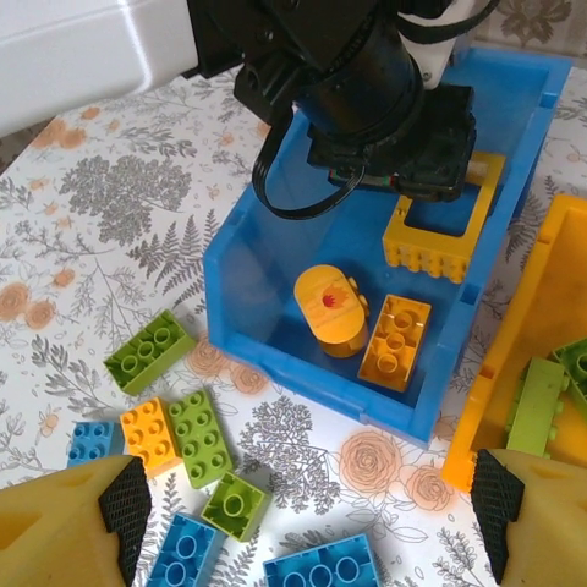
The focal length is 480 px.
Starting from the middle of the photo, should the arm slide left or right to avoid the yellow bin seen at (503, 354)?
left
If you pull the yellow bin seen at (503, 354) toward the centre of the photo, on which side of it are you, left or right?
left
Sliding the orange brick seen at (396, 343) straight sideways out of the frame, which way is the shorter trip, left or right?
right
